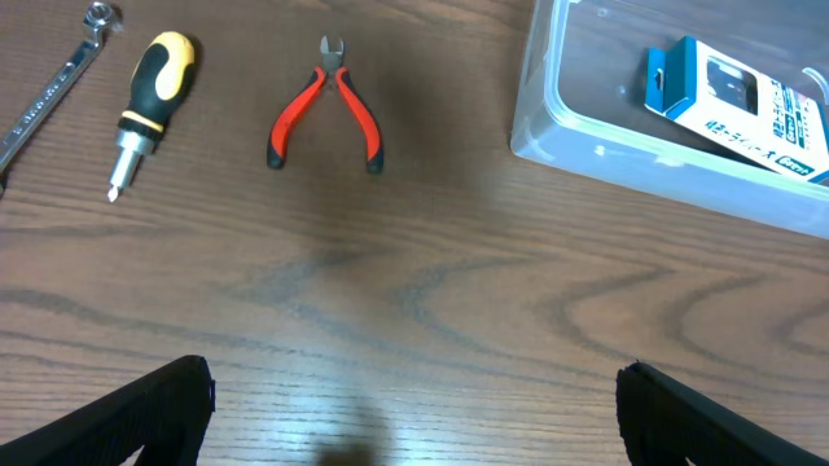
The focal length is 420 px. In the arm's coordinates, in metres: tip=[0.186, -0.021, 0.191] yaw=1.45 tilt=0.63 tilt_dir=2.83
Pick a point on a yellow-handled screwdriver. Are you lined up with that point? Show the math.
Yellow-handled screwdriver: at (165, 70)
Spot straight below the gripper: (374, 326)
Error right in the picture ≈ -0.143 m
Error up in the picture ≈ 0.165 m
Picture right, in the arm's axes = (cos(yaw), sin(yaw)) = (cos(1.45), sin(1.45)) = (0.121, 0.993)
Picture up, in the arm's axes = (-sin(yaw), cos(yaw)) = (-0.993, 0.121)
Move = error right × picture right + error up × picture up = -0.143 × (0.121, 0.993) + 0.165 × (-0.993, 0.121) = (-0.181, -0.122) m
Goal = tip + move = (0.186, -0.021) + (-0.181, -0.122) = (0.005, -0.143) m
Length of the move = √((-0.181)² + (-0.122)²) = 0.218 m
Lined up (within 0.02 m)? 0.218 ≥ 0.02, so no
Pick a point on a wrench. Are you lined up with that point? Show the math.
Wrench: at (101, 20)
Spot straight below the gripper: (374, 326)
Error right in the picture ≈ -0.197 m
Error up in the picture ≈ 0.209 m
Picture right, in the arm's axes = (cos(yaw), sin(yaw)) = (cos(1.45), sin(1.45)) = (0.121, 0.993)
Picture up, in the arm's axes = (-sin(yaw), cos(yaw)) = (-0.993, 0.121)
Move = error right × picture right + error up × picture up = -0.197 × (0.121, 0.993) + 0.209 × (-0.993, 0.121) = (-0.231, -0.170) m
Goal = tip + move = (0.186, -0.021) + (-0.231, -0.170) = (-0.045, -0.191) m
Length of the move = √((-0.231)² + (-0.170)²) = 0.287 m
Lined up (within 0.02 m)? 0.287 ≥ 0.02, so no
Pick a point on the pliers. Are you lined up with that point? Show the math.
Pliers: at (332, 70)
Spot straight below the gripper: (374, 326)
Error right in the picture ≈ -0.037 m
Error up in the picture ≈ 0.189 m
Picture right, in the arm's axes = (cos(yaw), sin(yaw)) = (cos(1.45), sin(1.45)) = (0.121, 0.993)
Picture up, in the arm's axes = (-sin(yaw), cos(yaw)) = (-0.993, 0.121)
Move = error right × picture right + error up × picture up = -0.037 × (0.121, 0.993) + 0.189 × (-0.993, 0.121) = (-0.192, -0.014) m
Goal = tip + move = (0.186, -0.021) + (-0.192, -0.014) = (-0.006, -0.035) m
Length of the move = √((-0.192)² + (-0.014)²) = 0.193 m
Lined up (within 0.02 m)? 0.193 ≥ 0.02, so no
